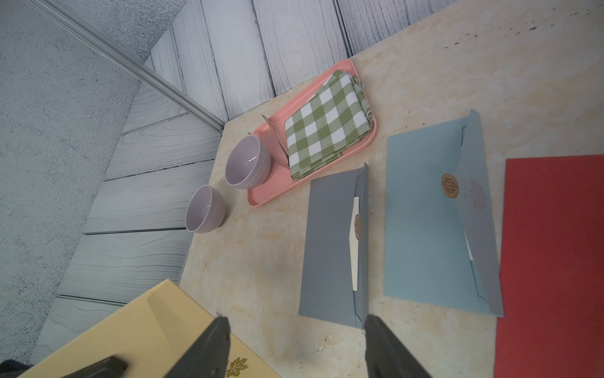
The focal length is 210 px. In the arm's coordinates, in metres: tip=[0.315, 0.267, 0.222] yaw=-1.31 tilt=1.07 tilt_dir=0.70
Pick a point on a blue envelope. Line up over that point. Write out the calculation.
Blue envelope: pixel (424, 213)
Going straight down, the gripper lands at: (410, 316)
Error right in the picture: about 0.040 m
Error up in the picture: about 0.110 m
Picture right, in the arm's axes = (cos(yaw), sin(yaw)) = (cos(-1.31), sin(-1.31)) = (0.258, -0.966)
Picture up, in the arm's axes = (-sin(yaw), cos(yaw)) = (0.966, 0.258)
Move = error right * picture right + error up * picture up = 0.040 * (0.258, -0.966) + 0.110 * (0.966, 0.258) = (0.117, -0.010) m
Goal = tip + move = (0.315, 0.267) + (0.117, -0.010) = (0.432, 0.257) m
Distance to move = sqrt(0.117^2 + (-0.010)^2) = 0.117 m
Already lined up (within 0.02 m)? 0.117 >= 0.02, so no
